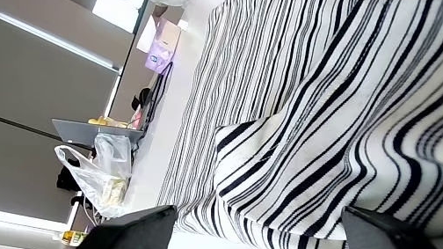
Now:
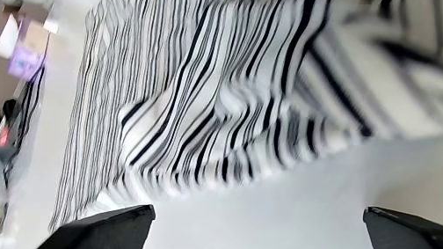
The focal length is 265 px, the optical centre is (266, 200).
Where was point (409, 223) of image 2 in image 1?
on the gripper
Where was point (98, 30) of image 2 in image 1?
[219, 27]
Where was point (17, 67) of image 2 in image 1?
[152, 61]
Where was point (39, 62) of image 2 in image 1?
[170, 57]
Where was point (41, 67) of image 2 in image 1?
[170, 62]
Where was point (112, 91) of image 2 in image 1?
[222, 95]
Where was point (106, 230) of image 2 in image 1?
on the gripper
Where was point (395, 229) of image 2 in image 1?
on the gripper
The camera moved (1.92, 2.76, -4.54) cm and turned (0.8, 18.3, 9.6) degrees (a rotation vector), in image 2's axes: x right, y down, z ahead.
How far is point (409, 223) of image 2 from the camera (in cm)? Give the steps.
Same point in image 1: it moves with the camera, so can't triangulate
Estimated depth ≈ 7.1 cm
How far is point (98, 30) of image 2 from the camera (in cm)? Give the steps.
Same point in image 1: (219, 27)
Lens distortion: small
With the camera's turn undone = (219, 27) rotated by (-0.8, -18.3, -9.6) degrees = (91, 28)
Parallax in x = 91 − 98 = -7 px, too small to triangulate
Estimated depth ≈ 36.2 cm
